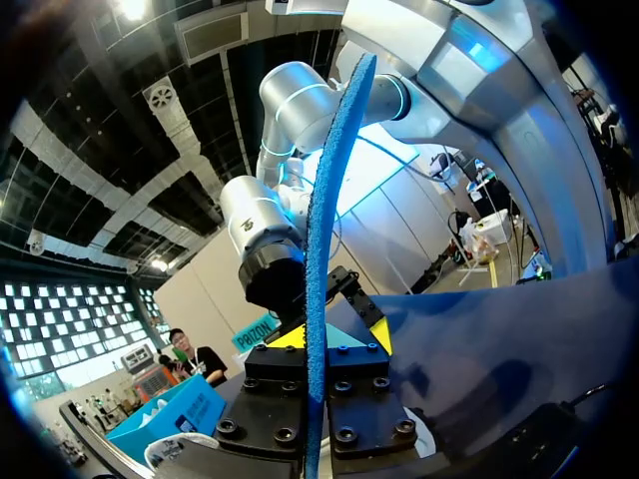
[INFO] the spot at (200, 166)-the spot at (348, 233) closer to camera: The spot at (348, 233).
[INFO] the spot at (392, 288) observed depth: 2.18 m.
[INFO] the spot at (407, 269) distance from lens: 2.24 m.
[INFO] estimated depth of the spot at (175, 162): 4.22 m.
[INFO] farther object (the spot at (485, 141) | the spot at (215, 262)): The spot at (215, 262).
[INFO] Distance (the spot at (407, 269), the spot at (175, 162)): 5.63 m.
